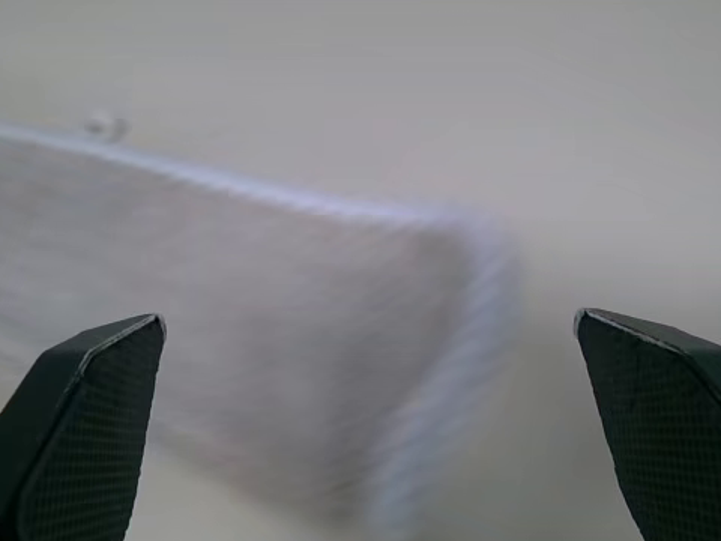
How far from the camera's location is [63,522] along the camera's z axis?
0.060 meters

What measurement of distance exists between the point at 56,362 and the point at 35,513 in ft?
0.066

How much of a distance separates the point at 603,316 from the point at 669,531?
3.3 centimetres

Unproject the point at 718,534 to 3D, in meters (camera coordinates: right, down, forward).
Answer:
(0.040, 0.029, 0.068)

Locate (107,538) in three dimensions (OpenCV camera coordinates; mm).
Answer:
(-31, 33, 70)

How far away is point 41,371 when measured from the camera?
6.8 cm

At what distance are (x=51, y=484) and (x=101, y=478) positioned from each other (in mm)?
12

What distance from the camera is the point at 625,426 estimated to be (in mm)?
88

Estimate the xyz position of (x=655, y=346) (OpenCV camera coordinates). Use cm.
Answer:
(3.9, 1.0, 8.1)

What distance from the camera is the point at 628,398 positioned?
87 mm

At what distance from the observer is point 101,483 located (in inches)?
2.74

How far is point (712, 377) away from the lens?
71 millimetres

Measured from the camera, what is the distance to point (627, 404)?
0.087 m

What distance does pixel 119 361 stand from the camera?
0.259 feet

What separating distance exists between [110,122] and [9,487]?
262 mm

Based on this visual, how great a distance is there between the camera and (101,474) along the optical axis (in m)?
0.070
